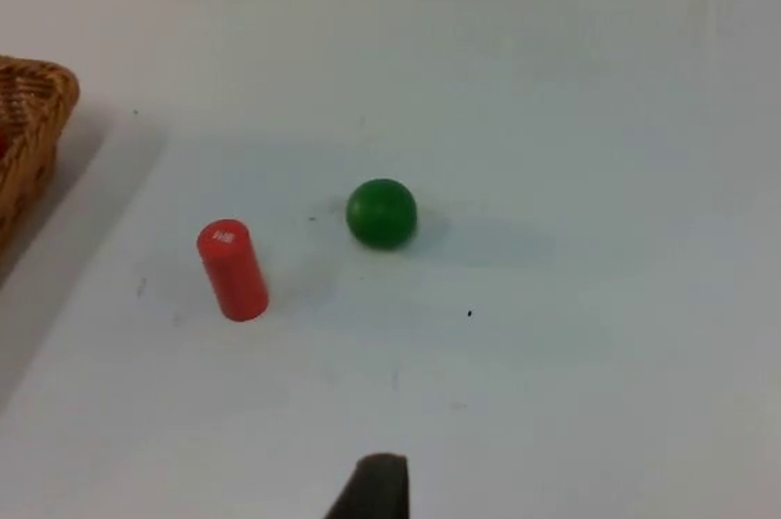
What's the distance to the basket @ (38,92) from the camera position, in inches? ~22.6 in
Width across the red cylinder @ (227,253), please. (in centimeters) ~2.7 cm
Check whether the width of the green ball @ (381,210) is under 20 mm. no
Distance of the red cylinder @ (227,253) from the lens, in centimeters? ~45.9 cm
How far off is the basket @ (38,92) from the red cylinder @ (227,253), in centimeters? ~22.2 cm
